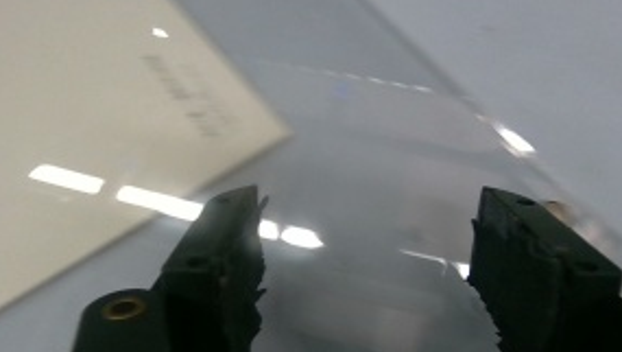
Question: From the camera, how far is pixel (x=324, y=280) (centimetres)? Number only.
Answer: 12.3

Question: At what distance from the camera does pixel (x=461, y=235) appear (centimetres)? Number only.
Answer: 12.8

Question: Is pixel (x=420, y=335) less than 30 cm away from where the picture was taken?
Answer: Yes

